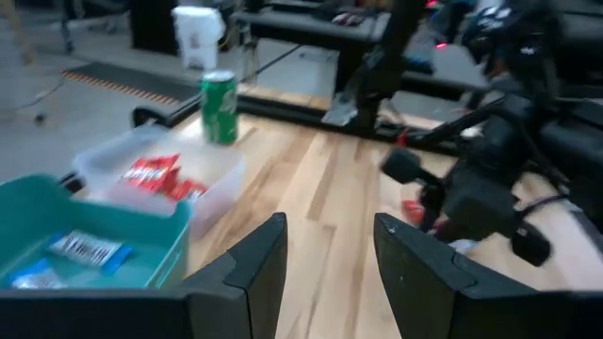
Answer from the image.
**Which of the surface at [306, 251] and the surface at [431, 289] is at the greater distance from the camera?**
surface at [306, 251]

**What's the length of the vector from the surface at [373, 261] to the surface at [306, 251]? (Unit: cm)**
8.2

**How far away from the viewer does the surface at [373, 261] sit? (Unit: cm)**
37.2

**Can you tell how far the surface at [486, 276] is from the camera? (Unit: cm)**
6.3

